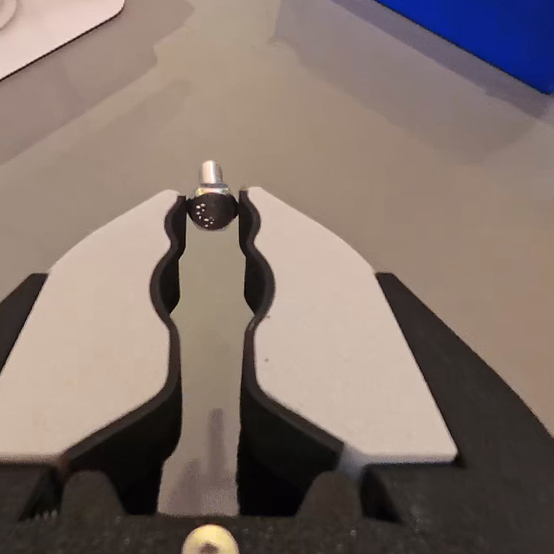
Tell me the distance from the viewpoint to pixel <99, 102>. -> 12.5 inches, roughly.
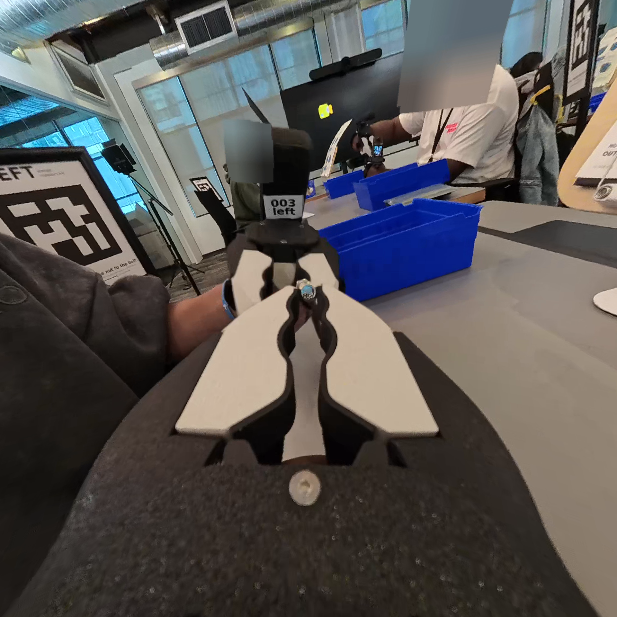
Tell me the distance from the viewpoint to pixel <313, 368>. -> 13.6 inches, roughly.
